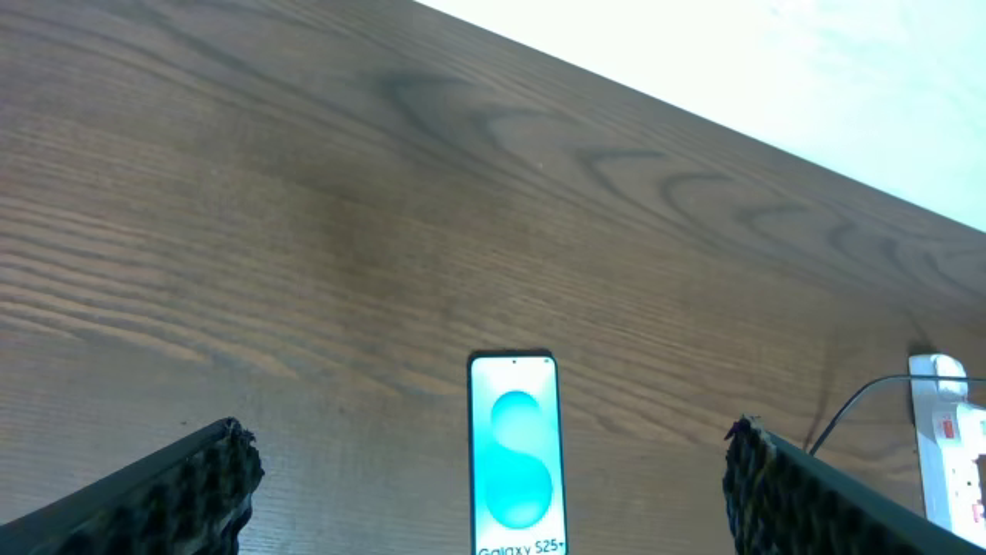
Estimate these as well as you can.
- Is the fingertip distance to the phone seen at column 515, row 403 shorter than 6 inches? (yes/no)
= no
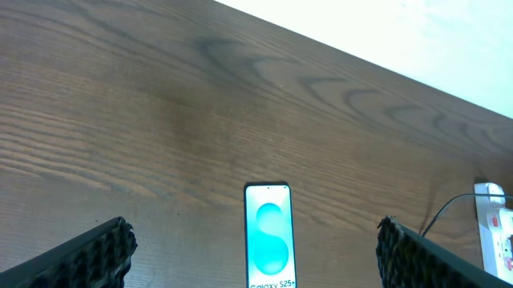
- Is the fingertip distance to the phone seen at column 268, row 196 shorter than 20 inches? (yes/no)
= yes
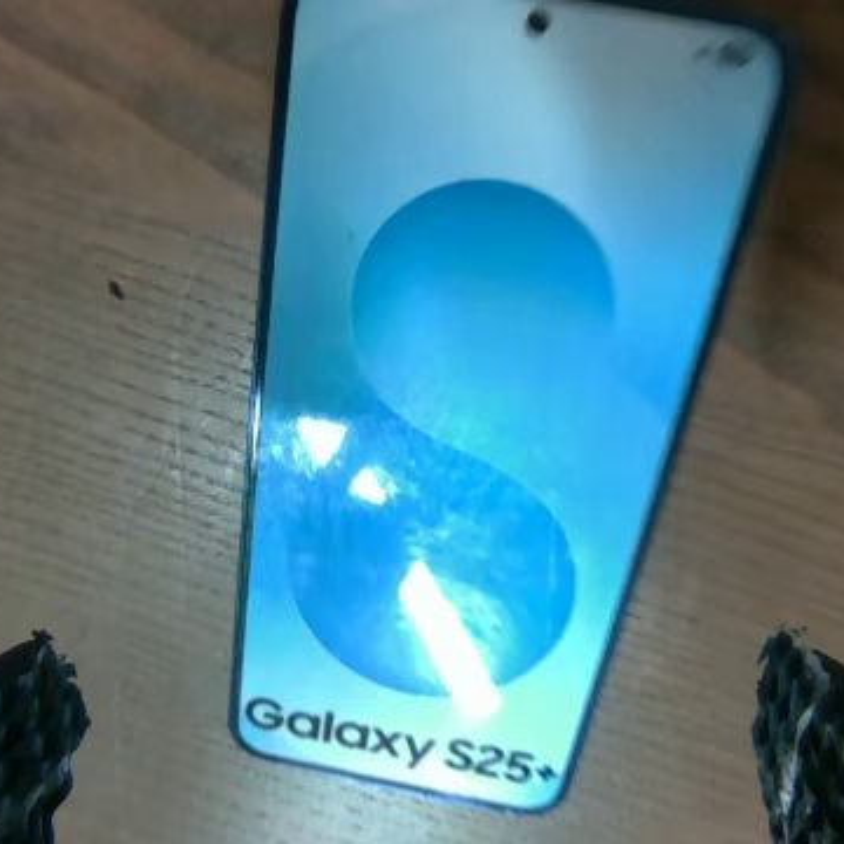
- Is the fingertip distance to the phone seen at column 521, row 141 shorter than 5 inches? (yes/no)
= yes
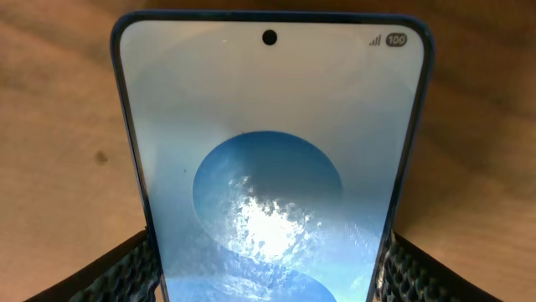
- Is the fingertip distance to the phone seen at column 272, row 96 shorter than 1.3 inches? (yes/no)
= no
